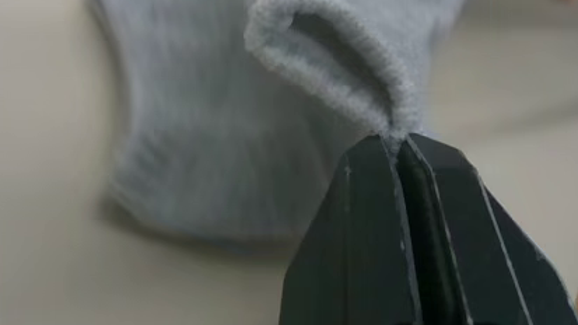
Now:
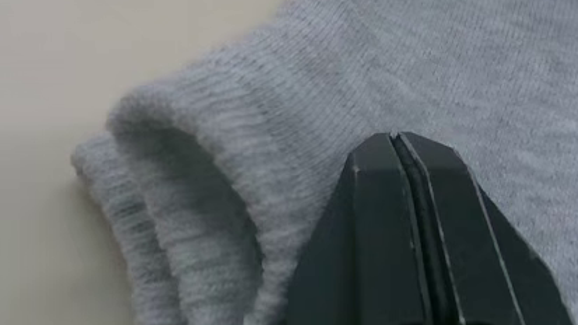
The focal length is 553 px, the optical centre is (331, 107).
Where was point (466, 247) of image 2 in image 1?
on the gripper
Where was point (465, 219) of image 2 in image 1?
on the gripper
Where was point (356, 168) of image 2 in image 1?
on the gripper
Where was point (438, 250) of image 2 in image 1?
on the gripper
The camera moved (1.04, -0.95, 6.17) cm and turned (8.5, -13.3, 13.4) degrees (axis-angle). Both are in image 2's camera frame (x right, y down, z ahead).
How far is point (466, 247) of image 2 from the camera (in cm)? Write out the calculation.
In image 1: it moves with the camera, so can't triangulate
Depth by eye ≈ 6.4 cm
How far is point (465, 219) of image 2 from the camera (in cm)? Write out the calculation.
In image 1: it moves with the camera, so can't triangulate
Depth by eye ≈ 6.7 cm
